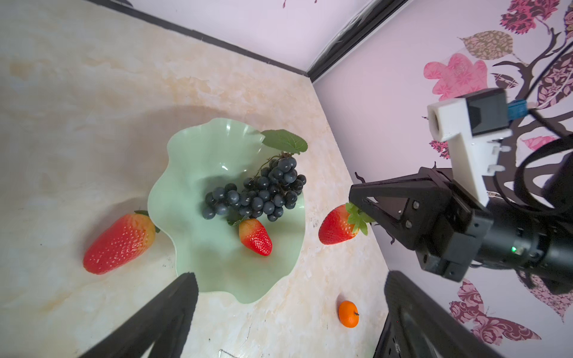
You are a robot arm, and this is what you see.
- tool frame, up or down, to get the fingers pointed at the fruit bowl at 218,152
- Down.
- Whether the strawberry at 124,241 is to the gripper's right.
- No.
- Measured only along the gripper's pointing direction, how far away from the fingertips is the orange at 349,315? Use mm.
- 169 millimetres.
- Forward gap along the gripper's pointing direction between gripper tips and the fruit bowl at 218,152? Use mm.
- 221 millimetres.
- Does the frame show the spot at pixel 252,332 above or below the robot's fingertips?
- Below.
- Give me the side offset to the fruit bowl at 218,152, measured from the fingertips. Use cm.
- Left 10.4 centimetres.
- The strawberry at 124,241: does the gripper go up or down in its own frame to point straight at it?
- Down.
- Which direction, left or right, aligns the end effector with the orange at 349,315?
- Right.
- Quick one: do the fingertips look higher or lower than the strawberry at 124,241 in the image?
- Lower.
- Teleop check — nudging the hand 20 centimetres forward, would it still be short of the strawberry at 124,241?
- No.
